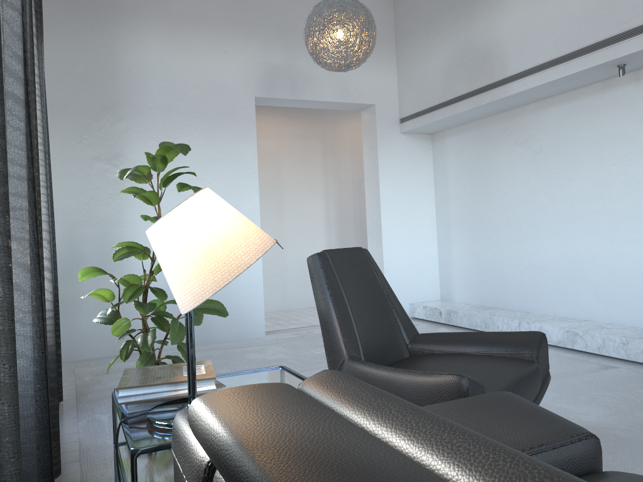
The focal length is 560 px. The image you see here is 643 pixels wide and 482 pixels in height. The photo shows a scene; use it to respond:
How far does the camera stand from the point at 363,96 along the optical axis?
5.54 meters

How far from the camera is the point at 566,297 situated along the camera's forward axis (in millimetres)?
4329

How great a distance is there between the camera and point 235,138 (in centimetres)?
497

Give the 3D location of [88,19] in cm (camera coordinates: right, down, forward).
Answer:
(-188, -162, 450)

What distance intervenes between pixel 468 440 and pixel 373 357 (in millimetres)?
1559

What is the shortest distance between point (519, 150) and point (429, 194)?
1258mm

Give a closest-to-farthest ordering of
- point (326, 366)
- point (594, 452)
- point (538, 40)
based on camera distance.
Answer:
1. point (594, 452)
2. point (326, 366)
3. point (538, 40)

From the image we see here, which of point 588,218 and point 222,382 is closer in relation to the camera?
point 222,382

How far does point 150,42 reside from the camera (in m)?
4.70

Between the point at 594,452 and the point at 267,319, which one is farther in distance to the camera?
the point at 267,319

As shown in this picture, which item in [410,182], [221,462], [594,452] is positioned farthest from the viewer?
[410,182]

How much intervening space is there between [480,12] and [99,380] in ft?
13.1

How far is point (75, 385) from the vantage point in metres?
3.56

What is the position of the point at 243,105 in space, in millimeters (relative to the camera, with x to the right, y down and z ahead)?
(-704, -1017, 5009)

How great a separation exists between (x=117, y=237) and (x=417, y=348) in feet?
9.85

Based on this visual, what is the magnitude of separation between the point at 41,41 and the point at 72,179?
1702 mm

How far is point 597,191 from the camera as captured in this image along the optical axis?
4.05 m

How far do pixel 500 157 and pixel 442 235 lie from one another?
1128 mm

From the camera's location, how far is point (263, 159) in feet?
22.2

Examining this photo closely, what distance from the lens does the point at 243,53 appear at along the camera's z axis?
5037 mm

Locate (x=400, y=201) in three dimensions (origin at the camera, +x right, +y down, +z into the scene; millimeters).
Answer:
(801, -178, 5656)

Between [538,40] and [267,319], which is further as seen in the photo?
[267,319]

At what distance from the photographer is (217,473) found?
866mm
